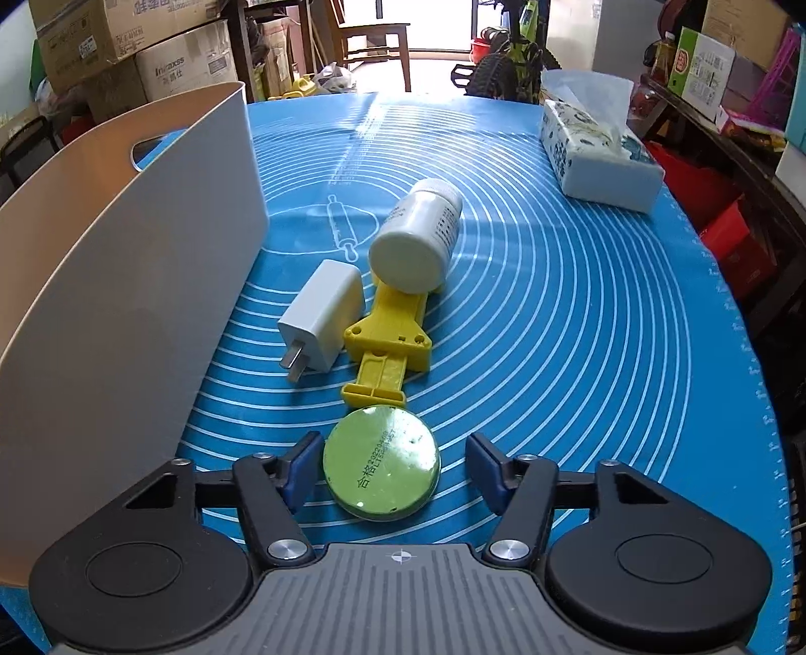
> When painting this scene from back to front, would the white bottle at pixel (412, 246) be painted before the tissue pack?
no
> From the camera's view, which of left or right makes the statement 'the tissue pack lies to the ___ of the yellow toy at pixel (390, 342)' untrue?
left
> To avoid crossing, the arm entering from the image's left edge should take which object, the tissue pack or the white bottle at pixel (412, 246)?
the white bottle
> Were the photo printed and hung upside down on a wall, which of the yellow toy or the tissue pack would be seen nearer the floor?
the tissue pack
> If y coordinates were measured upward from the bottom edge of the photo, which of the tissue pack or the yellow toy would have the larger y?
the tissue pack
